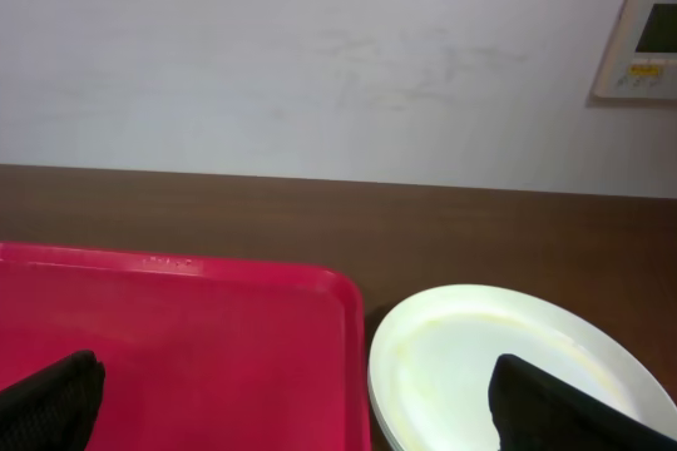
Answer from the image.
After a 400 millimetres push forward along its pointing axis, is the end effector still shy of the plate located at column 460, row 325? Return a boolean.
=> false
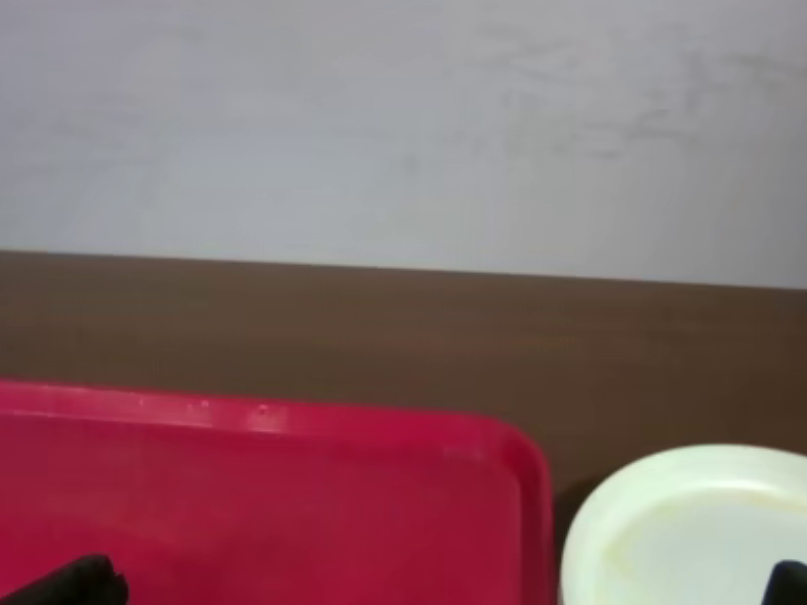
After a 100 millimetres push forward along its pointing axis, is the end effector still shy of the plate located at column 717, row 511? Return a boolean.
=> true
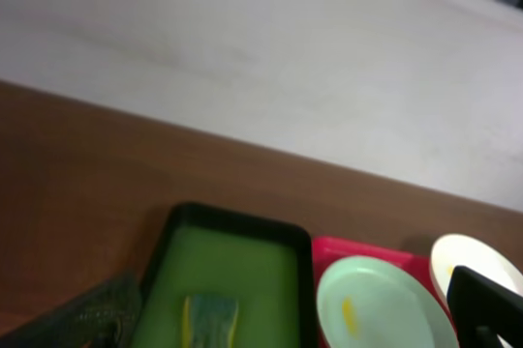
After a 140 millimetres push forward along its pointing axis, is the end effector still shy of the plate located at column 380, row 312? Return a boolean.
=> true
